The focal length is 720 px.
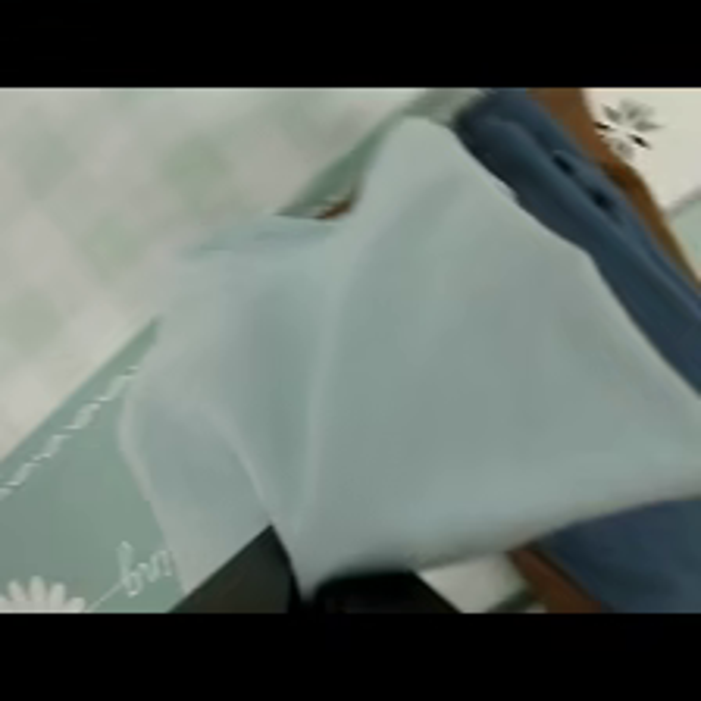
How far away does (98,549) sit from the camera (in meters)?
0.577

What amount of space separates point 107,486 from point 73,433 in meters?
0.050

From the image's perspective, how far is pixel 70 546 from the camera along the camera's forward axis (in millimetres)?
581

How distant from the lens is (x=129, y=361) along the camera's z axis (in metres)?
0.541

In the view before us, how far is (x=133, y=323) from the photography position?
538mm

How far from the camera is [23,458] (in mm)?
573

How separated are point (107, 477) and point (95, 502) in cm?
2.5

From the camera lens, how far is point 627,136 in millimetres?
443

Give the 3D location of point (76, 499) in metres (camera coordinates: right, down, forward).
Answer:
(-0.182, 0.088, 0.572)

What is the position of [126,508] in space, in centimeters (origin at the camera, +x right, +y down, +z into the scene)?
(-14.0, 9.4, 56.6)

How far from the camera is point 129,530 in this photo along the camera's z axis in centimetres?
56.9

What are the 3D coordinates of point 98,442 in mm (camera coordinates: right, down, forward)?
(-160, 42, 559)

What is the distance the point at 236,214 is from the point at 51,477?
0.255m

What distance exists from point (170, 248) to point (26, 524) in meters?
0.255

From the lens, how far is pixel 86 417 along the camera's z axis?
1.824ft

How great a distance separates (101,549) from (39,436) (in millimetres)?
103

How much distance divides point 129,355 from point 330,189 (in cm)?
19.3

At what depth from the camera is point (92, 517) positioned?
22.55 inches
